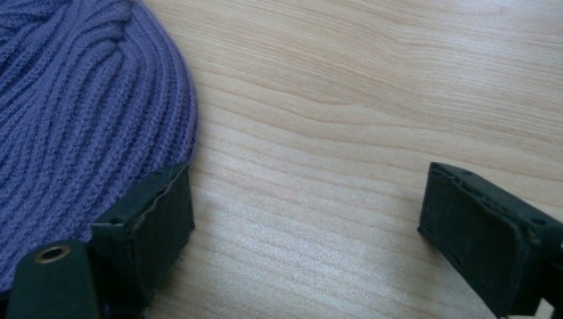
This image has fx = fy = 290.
(1) Tell me the distance between the camera and the purple beanie near (86,106). Report lengths in cm. Roughly is fine. Don't use digits.
Solution: ten centimetres
(2) what depth is pixel (173,65) at
Report lengths in cm. Roughly is fine. Don't use digits.
Solution: eleven centimetres
(3) Is pixel (316,229) more remote from the camera than pixel (365,109)?
Solution: no
(4) Need depth of pixel (82,141) from the camera. Report lengths in cm. Roughly is fine. Don't use digits.
Solution: nine centimetres
